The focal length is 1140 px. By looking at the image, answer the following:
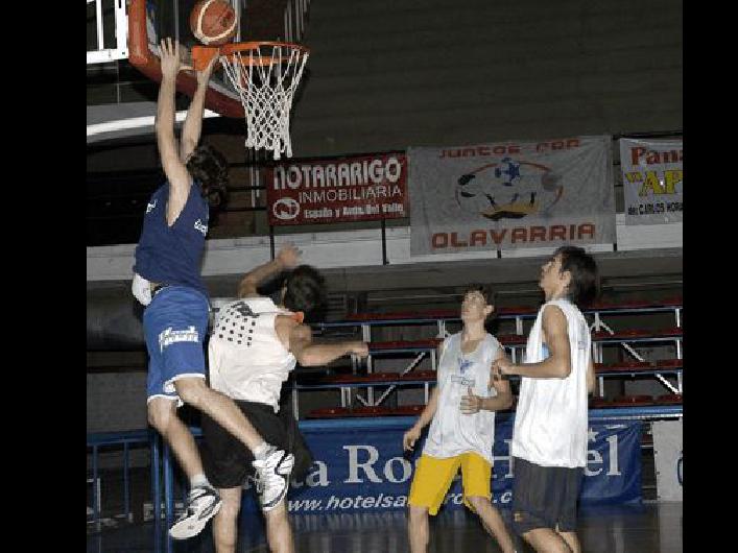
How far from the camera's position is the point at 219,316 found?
7.24m

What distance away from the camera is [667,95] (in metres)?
19.0

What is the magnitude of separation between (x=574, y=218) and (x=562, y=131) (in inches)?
130

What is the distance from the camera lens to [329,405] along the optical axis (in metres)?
22.3

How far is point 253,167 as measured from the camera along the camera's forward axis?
20299 mm

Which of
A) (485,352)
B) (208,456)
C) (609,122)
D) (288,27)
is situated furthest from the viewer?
(609,122)

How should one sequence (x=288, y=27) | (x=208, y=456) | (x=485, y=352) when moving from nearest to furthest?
(x=208, y=456) < (x=485, y=352) < (x=288, y=27)

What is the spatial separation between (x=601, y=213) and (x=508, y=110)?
4.15m

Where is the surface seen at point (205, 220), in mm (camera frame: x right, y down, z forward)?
(-934, -318, 6523)

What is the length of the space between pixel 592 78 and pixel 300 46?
37.8ft

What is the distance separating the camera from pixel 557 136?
751 inches

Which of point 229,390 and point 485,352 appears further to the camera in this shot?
point 485,352

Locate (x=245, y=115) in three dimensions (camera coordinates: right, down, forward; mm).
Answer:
(-1006, -1317, 9337)

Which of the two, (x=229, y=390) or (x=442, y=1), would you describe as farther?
(x=442, y=1)

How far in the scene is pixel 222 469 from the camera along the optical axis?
273 inches

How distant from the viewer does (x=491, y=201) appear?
16491mm

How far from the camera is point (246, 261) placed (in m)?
17.4

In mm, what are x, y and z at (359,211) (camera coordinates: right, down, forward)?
(-141, -977, 17098)

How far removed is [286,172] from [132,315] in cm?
315

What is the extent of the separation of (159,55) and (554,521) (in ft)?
13.7

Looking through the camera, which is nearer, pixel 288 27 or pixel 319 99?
pixel 288 27

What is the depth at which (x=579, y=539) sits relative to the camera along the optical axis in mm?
10199

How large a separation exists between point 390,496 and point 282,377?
6230mm
